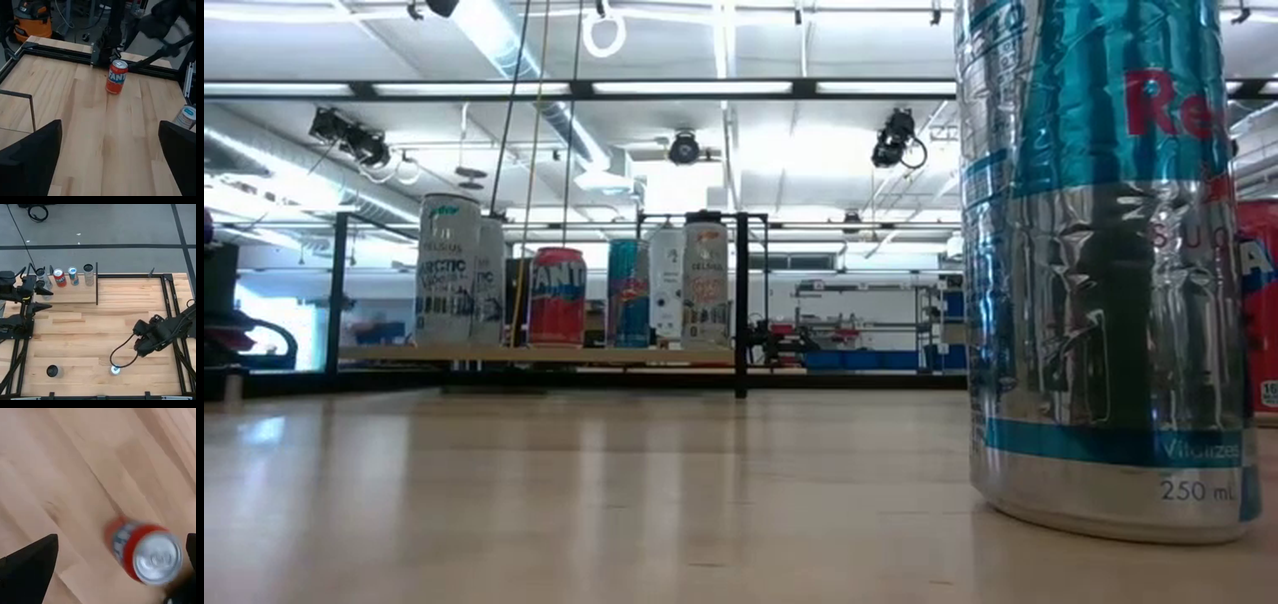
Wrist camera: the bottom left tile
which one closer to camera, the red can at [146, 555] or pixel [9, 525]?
The red can at [146, 555].
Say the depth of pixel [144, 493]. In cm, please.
30.6 centimetres.
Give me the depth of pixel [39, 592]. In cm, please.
About 8.6 centimetres.
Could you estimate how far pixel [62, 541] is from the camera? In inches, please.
I'd say 11.3 inches.
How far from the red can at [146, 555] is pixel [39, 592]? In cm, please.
About 11.9 centimetres.
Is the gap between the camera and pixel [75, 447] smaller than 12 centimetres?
no
